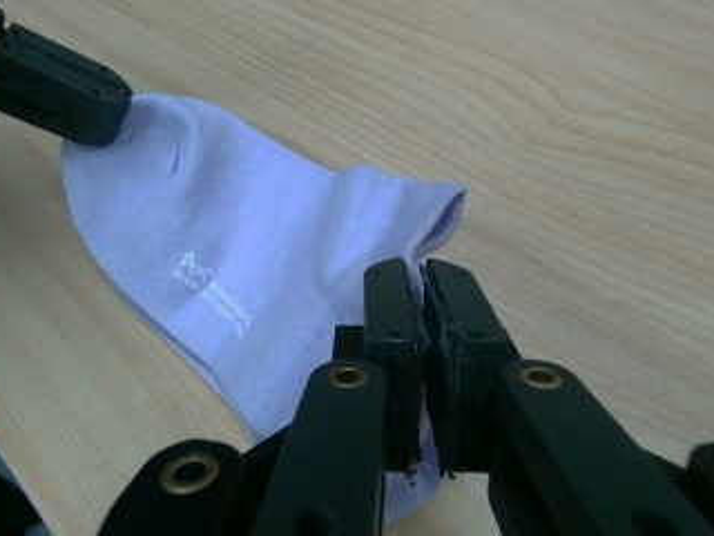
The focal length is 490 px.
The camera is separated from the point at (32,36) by 7 inches.
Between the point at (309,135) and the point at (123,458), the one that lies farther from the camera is the point at (309,135).
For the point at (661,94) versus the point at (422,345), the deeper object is the point at (661,94).
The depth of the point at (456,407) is 3 inches.
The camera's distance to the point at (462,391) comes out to 3 inches.
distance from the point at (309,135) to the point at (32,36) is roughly 4 inches
